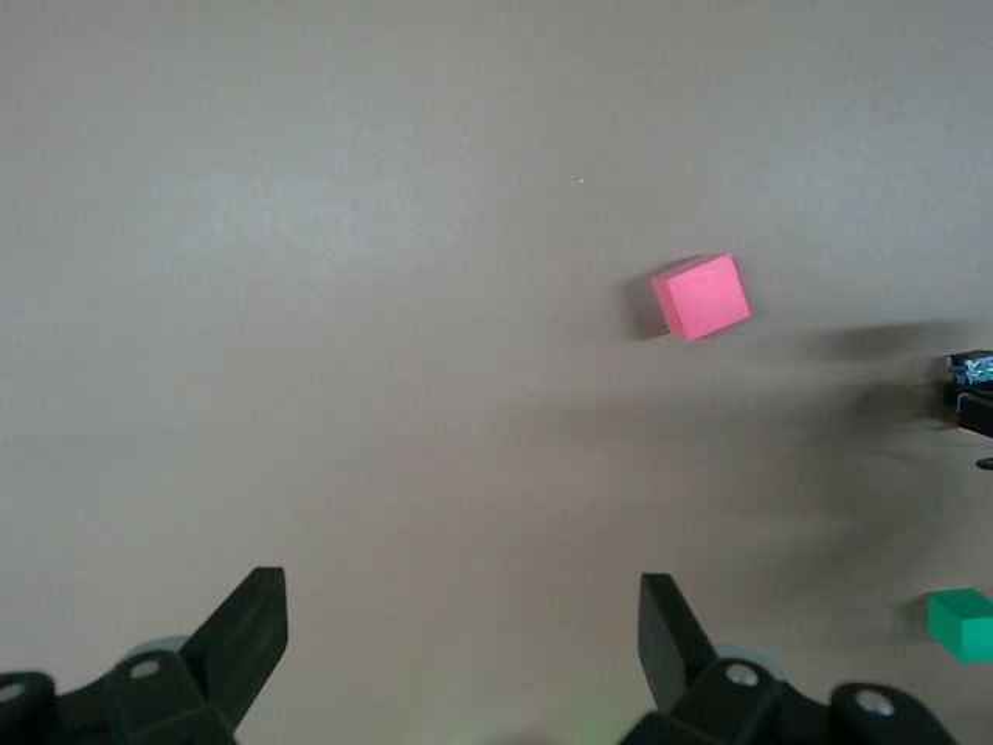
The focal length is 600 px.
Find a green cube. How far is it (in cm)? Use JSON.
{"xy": [961, 623], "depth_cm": 60.1}
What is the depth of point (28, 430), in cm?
62.0
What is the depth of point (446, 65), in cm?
54.7
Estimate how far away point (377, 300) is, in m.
0.59
